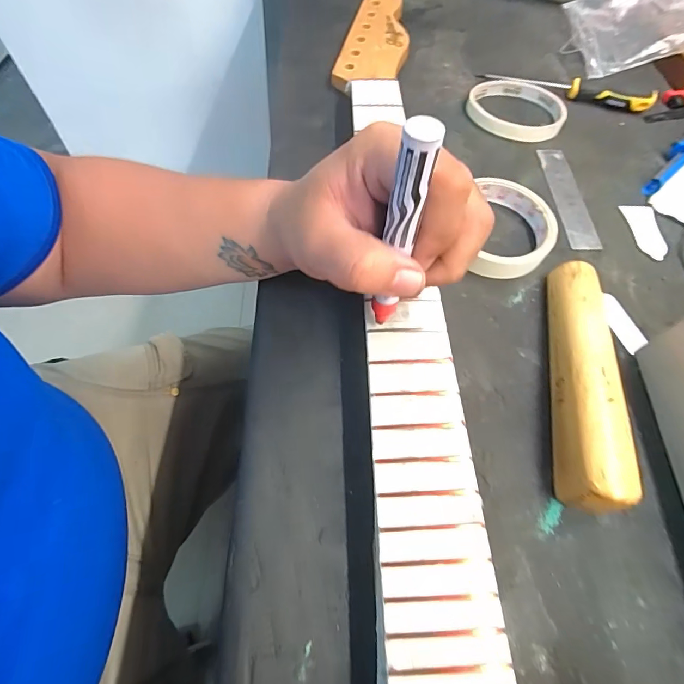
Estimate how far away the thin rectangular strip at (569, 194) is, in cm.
35.8
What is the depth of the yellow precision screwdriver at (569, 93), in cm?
41.5
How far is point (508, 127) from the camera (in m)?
0.395
